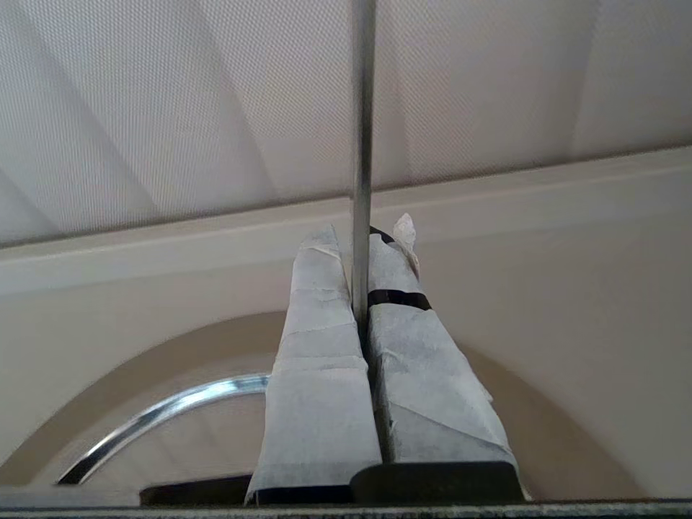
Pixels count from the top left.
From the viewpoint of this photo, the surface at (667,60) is 21.8 cm away.
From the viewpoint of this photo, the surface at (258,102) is 22.8 cm away.
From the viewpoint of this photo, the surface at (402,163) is 25.9 cm away.
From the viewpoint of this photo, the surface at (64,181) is 26.3 cm away.
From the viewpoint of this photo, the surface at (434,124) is 24.1 cm away.
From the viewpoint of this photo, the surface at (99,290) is 29.0 cm away.
